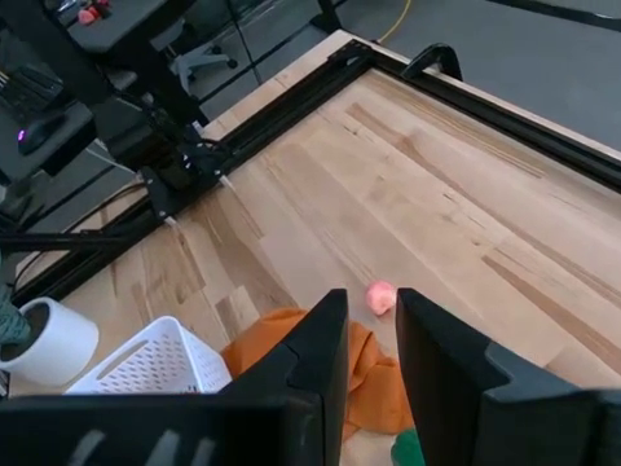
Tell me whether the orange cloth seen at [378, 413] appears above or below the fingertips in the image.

below

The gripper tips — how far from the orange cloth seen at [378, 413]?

11.4 inches

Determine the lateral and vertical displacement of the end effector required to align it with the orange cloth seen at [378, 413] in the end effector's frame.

right: 1.0 inches, down: 8.6 inches

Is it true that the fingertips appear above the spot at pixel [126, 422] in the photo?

yes

